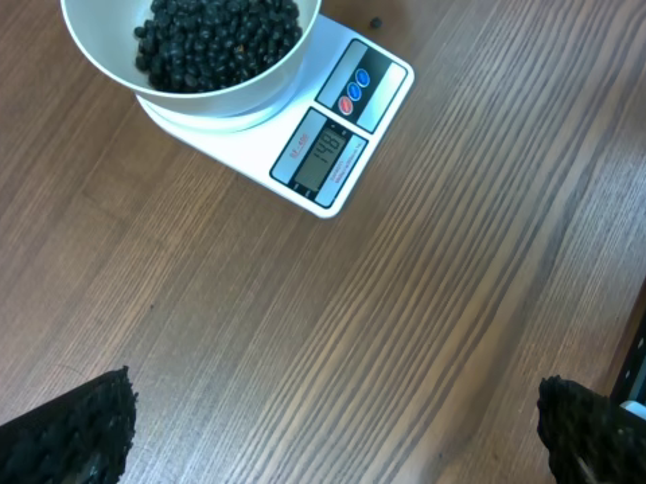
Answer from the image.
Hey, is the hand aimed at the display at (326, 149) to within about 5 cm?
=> yes
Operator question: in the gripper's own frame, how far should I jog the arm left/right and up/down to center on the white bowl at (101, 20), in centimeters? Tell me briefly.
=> Move the gripper 17 cm left and 8 cm up.
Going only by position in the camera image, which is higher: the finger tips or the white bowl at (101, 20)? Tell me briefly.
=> The white bowl at (101, 20) is higher in the camera image.
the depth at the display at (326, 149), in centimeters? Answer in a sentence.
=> The distance between the lens and the display at (326, 149) is 35 cm.
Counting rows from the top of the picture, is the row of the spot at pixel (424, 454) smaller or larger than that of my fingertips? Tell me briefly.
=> The row number is larger for the spot at pixel (424, 454).
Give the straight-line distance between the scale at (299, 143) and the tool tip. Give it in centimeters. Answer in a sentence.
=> The distance separating the scale from the fingertips is 28 cm.
